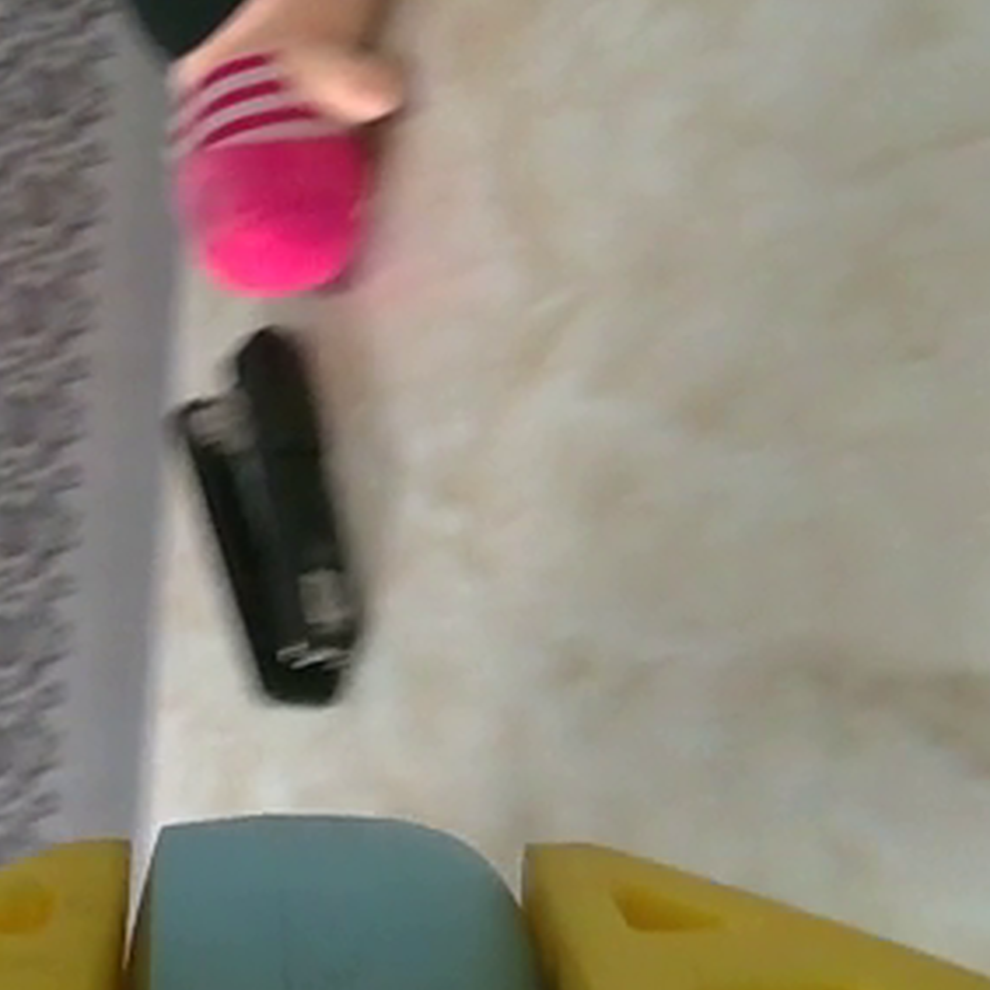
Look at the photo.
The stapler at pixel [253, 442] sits 55.2 cm from the camera.
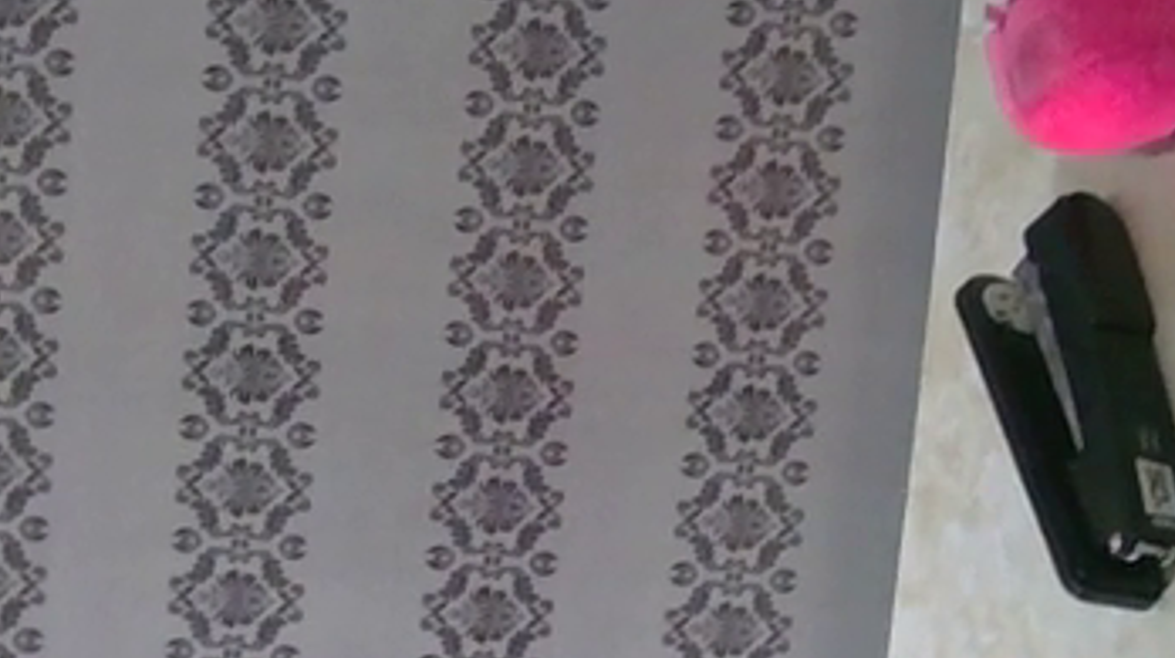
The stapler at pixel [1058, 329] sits 48.5 cm from the camera.
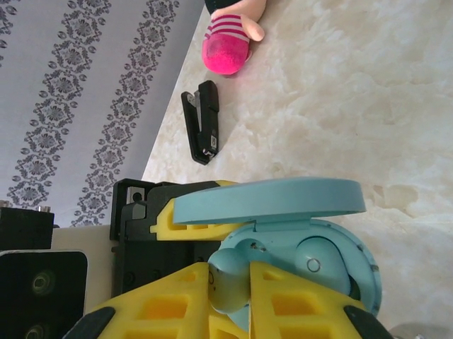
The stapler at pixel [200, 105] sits 49.7 cm from the camera.
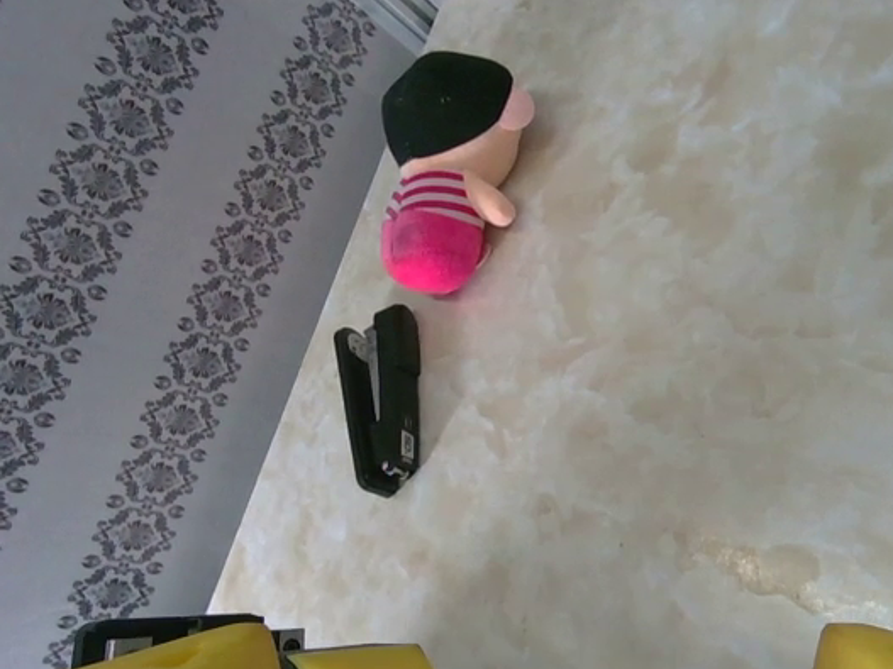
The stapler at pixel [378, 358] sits 52.7 cm from the camera.
